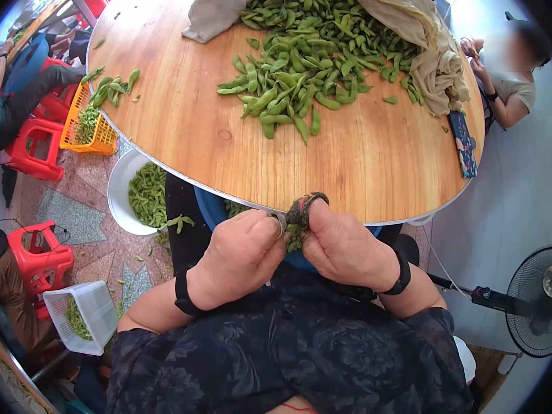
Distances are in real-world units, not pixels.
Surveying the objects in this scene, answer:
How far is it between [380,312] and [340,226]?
0.194 meters

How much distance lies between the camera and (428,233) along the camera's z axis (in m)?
1.163

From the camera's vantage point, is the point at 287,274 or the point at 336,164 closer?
the point at 336,164

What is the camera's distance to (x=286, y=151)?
10.48 inches

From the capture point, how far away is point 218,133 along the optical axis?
0.253 meters

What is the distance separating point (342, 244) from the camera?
190 mm

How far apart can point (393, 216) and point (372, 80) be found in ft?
0.765

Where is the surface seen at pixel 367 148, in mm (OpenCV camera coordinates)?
(136, -87, 284)

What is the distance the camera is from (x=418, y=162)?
30.0cm

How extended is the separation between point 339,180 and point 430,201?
192 mm

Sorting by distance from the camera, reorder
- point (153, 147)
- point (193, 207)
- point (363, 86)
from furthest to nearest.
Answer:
1. point (193, 207)
2. point (363, 86)
3. point (153, 147)

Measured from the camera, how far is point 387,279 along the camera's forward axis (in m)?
0.205

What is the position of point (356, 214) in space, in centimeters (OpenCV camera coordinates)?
(11.2, 1.0, 27.8)

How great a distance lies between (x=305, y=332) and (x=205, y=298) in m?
0.117

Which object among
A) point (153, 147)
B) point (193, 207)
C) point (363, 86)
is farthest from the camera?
point (193, 207)

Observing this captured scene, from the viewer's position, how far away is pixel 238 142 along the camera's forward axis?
0.842 ft

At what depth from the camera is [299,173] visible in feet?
0.881

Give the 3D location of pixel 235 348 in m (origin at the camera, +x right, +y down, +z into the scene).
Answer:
(-0.040, 0.145, 0.179)

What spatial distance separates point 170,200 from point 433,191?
0.530m

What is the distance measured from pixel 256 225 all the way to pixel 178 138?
0.517ft

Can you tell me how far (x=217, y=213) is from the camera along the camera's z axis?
0.378 metres
